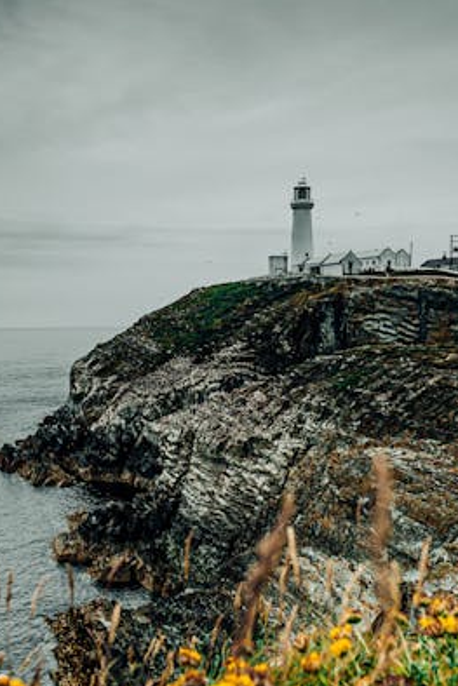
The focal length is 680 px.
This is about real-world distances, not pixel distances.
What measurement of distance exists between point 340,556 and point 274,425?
493 inches

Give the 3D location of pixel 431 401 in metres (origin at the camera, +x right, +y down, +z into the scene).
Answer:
(9.41, 2.80, 31.86)

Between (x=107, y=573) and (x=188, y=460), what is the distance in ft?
37.7

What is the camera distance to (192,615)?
22.6 metres

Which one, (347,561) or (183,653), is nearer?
(183,653)

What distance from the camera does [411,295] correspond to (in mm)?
57949

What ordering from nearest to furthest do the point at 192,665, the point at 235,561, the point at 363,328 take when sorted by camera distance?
the point at 192,665 < the point at 235,561 < the point at 363,328

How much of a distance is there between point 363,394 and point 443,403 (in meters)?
4.76

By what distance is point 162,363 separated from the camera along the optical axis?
59271 millimetres

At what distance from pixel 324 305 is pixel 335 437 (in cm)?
2531

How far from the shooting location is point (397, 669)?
3.37 m

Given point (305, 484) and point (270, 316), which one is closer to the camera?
point (305, 484)

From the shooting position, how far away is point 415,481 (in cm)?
2517

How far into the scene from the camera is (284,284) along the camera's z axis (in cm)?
7146

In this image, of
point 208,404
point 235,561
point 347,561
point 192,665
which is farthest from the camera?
point 208,404

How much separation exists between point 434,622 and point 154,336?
6419cm

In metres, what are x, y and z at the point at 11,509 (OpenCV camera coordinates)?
(-13.61, 10.46, 41.65)

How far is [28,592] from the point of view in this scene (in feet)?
88.0

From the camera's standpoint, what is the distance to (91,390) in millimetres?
60308

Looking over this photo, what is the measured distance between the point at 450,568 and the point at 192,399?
29598 millimetres

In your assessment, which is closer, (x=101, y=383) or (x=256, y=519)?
(x=256, y=519)

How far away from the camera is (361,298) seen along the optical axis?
57.4 m

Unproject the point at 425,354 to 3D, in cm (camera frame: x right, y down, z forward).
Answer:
(1147, 77, 4009)
